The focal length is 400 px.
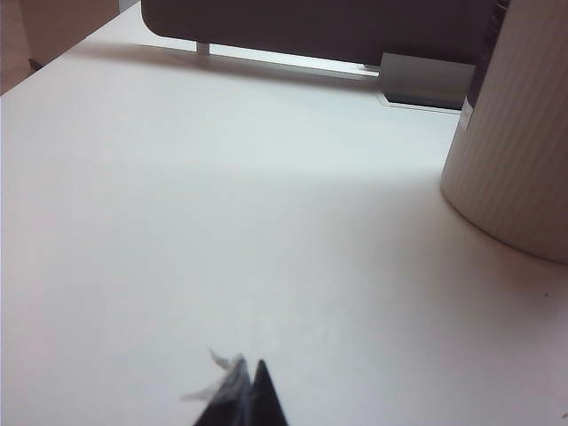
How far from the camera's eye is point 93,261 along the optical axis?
0.289 meters

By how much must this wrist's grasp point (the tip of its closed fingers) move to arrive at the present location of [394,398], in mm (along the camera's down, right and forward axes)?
(69, 69, 140)

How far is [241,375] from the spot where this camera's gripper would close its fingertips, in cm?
14.9

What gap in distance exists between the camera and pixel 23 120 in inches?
17.48

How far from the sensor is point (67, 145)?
0.414 m

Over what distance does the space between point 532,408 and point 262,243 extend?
21.1 cm

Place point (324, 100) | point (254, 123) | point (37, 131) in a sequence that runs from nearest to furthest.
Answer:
point (37, 131), point (254, 123), point (324, 100)

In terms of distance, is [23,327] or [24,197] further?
[24,197]

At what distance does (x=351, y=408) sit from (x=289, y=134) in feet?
1.170

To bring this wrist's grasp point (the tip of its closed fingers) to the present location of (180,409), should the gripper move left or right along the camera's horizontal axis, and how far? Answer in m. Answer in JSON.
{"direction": "left", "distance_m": 0.049}

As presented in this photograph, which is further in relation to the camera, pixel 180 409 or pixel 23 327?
pixel 23 327

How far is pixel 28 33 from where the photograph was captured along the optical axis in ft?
7.646

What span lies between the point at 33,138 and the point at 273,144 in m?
0.253

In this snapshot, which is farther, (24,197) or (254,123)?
(254,123)

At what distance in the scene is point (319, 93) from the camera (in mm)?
652

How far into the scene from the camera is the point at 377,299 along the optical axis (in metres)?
0.297

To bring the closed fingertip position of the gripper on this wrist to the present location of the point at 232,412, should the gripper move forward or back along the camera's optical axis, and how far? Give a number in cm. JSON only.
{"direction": "back", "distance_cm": 1.7}

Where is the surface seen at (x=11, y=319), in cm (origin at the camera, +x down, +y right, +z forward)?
(6.3, -16.8, 24.1)

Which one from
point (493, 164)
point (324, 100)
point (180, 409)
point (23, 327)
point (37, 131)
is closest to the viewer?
point (180, 409)

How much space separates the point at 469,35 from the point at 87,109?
2.099 feet

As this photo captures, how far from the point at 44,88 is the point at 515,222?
1.852 ft

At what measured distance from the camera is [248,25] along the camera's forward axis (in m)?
0.696

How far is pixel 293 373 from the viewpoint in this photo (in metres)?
0.238

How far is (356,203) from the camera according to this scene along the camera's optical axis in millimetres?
401

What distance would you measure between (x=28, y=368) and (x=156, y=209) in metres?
0.158

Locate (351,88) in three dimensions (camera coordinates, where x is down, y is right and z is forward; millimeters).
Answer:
(-218, 103, 697)

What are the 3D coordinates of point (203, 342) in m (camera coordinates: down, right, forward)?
(0.078, -0.054, 0.247)
